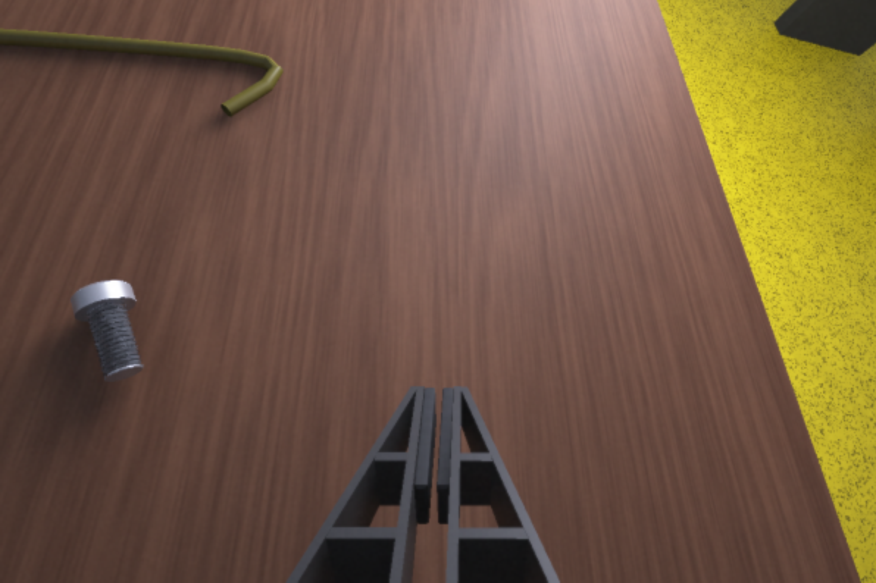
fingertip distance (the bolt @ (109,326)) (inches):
4.3
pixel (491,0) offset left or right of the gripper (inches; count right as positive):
0.8
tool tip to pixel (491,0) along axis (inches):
9.8
